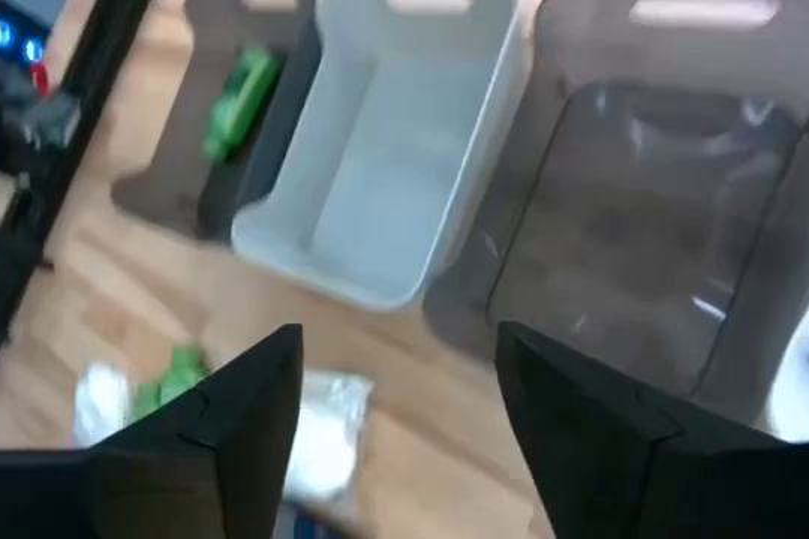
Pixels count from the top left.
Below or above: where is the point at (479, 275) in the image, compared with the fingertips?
above
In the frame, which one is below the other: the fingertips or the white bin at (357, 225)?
the fingertips
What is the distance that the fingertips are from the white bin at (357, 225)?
about 10 inches
